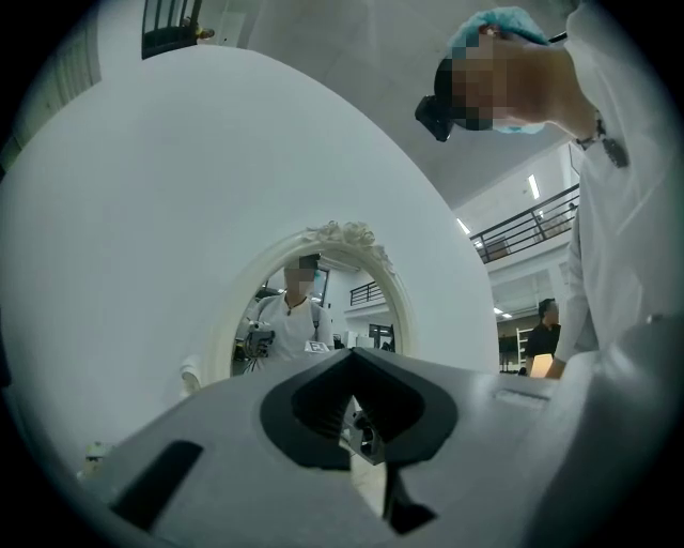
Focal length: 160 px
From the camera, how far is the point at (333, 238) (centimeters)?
Around 42 cm.
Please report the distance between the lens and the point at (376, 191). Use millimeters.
It's about 658 mm away.
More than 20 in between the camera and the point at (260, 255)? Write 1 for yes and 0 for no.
0
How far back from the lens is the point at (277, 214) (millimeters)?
Around 373 mm.
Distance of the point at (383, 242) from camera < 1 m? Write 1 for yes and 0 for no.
1
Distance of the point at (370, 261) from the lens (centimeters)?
About 49 cm.
